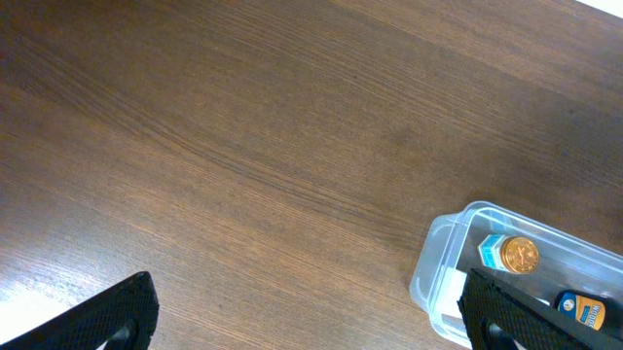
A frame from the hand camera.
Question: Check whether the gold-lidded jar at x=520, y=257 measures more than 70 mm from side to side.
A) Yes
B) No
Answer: B

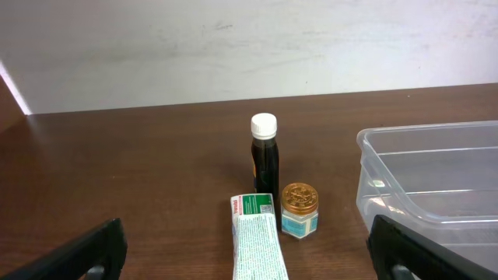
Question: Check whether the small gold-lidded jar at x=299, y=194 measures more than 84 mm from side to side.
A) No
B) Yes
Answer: A

